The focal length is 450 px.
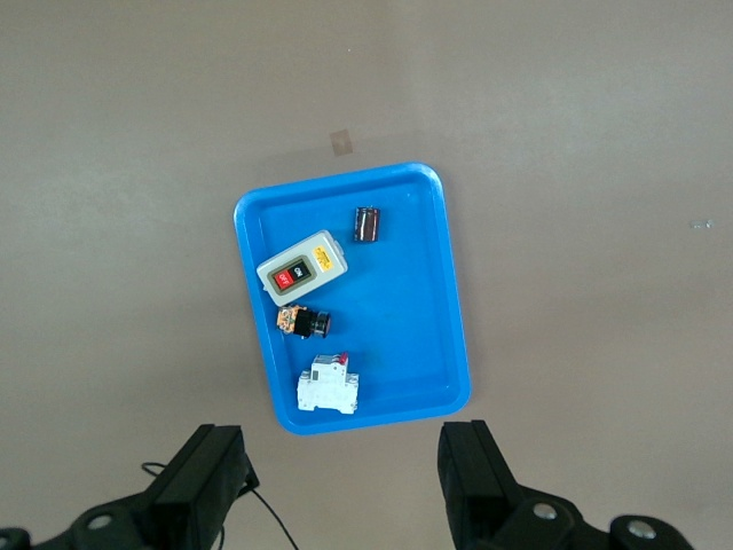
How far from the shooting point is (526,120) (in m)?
0.556

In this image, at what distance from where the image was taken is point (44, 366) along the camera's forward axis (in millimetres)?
627

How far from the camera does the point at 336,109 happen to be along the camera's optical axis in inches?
22.04

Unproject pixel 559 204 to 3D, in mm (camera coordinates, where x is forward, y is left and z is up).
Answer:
(572, -245, 98)

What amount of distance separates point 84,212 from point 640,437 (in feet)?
2.717

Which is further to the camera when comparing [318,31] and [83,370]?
[83,370]

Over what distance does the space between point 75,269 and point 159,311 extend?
12.8 cm

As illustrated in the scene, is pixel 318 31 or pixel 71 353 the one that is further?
pixel 71 353

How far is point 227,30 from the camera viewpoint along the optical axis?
0.548 metres

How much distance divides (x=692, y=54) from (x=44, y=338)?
0.929 meters

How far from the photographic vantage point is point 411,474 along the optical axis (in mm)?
641

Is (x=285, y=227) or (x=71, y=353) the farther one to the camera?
(x=71, y=353)

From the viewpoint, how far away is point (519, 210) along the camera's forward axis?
57.5 cm

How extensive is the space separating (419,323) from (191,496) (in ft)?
1.538

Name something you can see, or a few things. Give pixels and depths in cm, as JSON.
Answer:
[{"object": "blue tray", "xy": [441, 287], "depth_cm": 57.6}]

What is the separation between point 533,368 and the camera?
0.610m

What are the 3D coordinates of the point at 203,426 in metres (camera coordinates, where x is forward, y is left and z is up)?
(0.200, 0.075, -0.066)

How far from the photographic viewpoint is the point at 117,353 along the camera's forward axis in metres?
0.622
